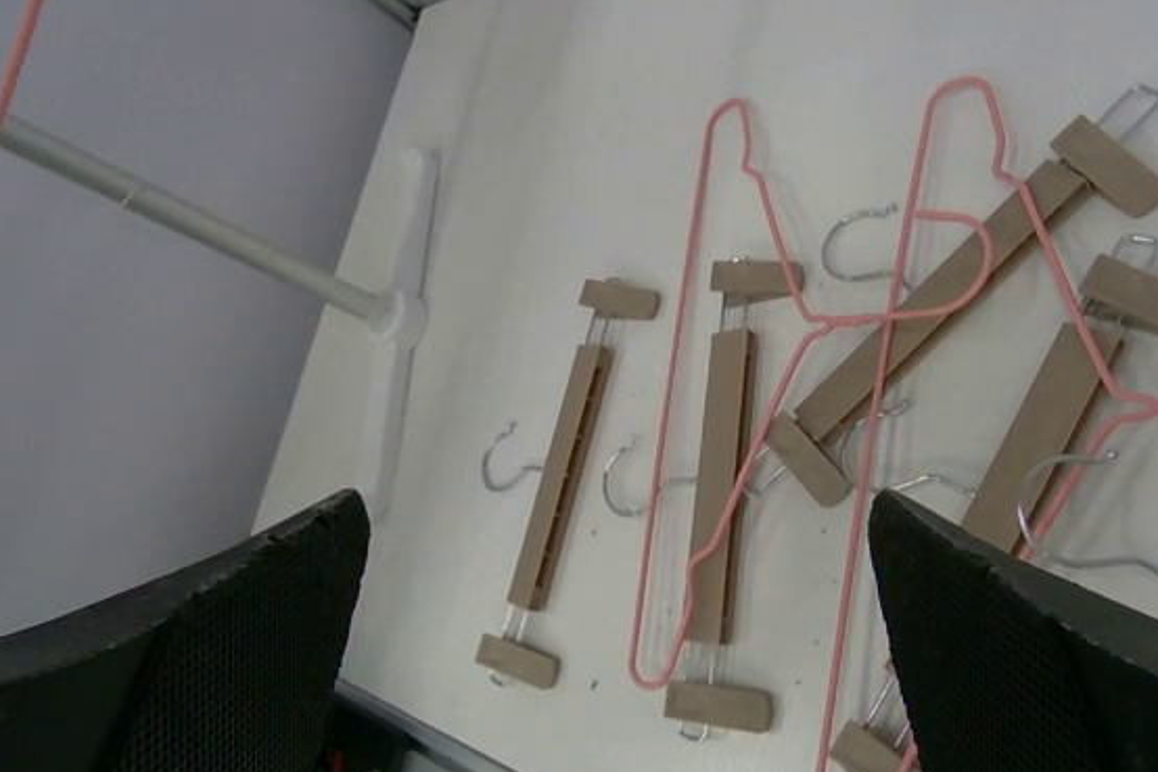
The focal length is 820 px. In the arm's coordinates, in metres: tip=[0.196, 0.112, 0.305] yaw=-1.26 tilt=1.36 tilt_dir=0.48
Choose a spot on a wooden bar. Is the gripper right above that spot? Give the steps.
Wooden bar: pixel (540, 555)
Going straight down, the gripper lands at: (1025, 654)
Gap right in the picture ≈ -0.292 m
Gap up in the picture ≈ 0.082 m
Picture right, in the arm's axes = (cos(yaw), sin(yaw)) = (cos(-1.26), sin(-1.26)) = (0.306, -0.952)
Picture up, in the arm's axes = (-sin(yaw), cos(yaw)) = (0.952, 0.306)
Move = gap right × picture right + gap up × picture up = -0.292 × (0.306, -0.952) + 0.082 × (0.952, 0.306) = (-0.011, 0.303) m
Goal = tip + move = (0.196, 0.112) + (-0.011, 0.303) = (0.185, 0.415) m
Distance to move = √((-0.011)² + 0.303²) = 0.303 m
Lined up (within 0.02 m)? 0.303 ≥ 0.02, so no
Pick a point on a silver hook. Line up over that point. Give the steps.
Silver hook: pixel (1106, 457)
Going straight down, the gripper lands at: (1025, 654)
Gap right in the picture ≈ 0.053 m
Gap up in the picture ≈ 0.076 m
Picture right, in the arm's axes = (cos(yaw), sin(yaw)) = (cos(-1.26), sin(-1.26)) = (0.306, -0.952)
Picture up, in the arm's axes = (-sin(yaw), cos(yaw)) = (0.952, 0.306)
Move = gap right × picture right + gap up × picture up = 0.053 × (0.306, -0.952) + 0.076 × (0.952, 0.306) = (0.089, -0.027) m
Goal = tip + move = (0.196, 0.112) + (0.089, -0.027) = (0.285, 0.085) m
Distance to move = √(0.089² + (-0.027)²) = 0.093 m
Lined up before the move (within 0.02 m)? 0.093 ≥ 0.02, so no
